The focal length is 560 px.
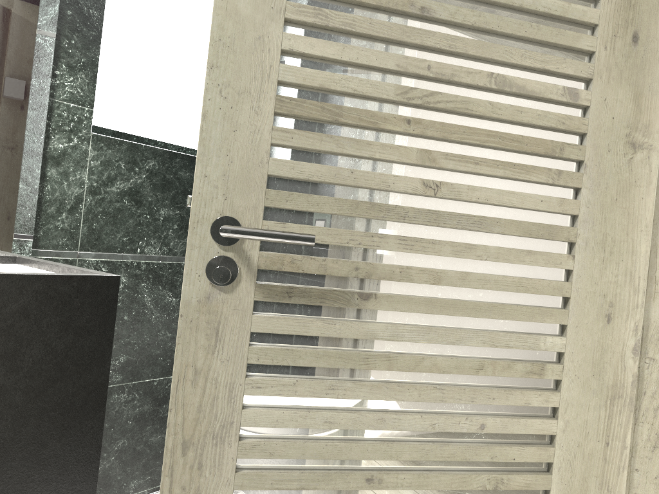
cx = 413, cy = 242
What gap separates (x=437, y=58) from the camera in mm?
1271

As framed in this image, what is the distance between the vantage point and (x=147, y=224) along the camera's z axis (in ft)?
7.92

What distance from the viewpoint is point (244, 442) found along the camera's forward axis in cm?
116

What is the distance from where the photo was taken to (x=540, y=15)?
1.33 metres

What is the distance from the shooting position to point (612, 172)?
1.36 metres

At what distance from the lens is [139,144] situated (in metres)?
2.36

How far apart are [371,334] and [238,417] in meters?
0.32

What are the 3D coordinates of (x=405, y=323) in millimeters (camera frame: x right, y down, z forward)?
(-20, 182, 1263)

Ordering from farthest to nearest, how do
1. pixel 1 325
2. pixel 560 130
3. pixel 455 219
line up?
1. pixel 1 325
2. pixel 560 130
3. pixel 455 219

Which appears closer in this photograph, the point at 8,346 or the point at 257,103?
the point at 257,103

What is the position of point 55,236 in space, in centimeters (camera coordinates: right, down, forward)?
(-134, -2, 211)

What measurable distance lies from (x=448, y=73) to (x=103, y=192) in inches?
65.2

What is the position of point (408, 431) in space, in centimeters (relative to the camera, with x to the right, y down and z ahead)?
(-1, 43, 127)

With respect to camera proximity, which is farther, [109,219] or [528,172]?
[109,219]

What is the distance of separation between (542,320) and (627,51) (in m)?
0.68

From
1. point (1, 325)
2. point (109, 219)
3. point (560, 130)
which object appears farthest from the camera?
point (109, 219)

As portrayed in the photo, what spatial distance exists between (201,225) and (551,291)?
0.79 metres

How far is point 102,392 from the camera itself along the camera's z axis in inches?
66.2

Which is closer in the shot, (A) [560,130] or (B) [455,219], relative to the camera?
(B) [455,219]

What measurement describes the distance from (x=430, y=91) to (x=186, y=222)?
1.73 metres

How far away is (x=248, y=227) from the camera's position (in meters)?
1.16

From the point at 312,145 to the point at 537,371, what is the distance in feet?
2.39

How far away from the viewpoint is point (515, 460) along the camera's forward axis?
1311 mm
